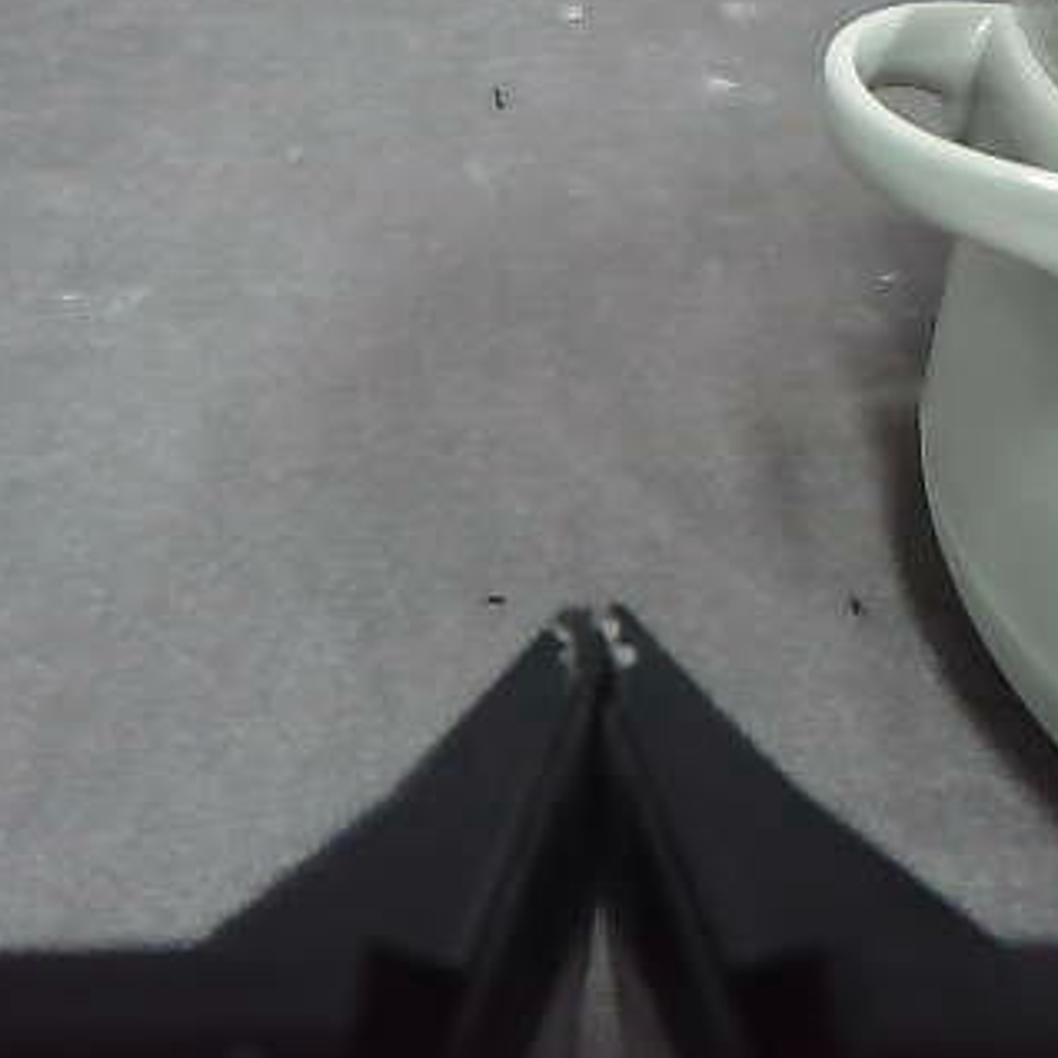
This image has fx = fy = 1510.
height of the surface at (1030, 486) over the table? 6cm
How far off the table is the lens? 21cm
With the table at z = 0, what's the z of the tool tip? 12cm
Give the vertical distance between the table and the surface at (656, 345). 0cm
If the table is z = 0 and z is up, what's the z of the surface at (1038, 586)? 5cm
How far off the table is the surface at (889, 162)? 12cm
